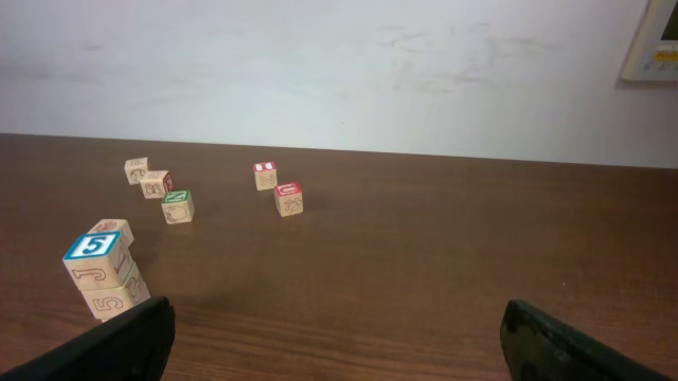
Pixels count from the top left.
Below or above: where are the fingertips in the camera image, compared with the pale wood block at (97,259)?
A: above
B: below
B
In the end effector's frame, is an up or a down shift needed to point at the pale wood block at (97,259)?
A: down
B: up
A
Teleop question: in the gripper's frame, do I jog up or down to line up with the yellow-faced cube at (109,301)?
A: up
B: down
B
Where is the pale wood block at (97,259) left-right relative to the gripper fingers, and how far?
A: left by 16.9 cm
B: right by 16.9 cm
A
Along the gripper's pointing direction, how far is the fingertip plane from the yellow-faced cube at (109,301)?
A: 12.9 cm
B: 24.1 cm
A
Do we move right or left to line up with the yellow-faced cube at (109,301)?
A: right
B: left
B
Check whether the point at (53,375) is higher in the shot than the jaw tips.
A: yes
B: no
B
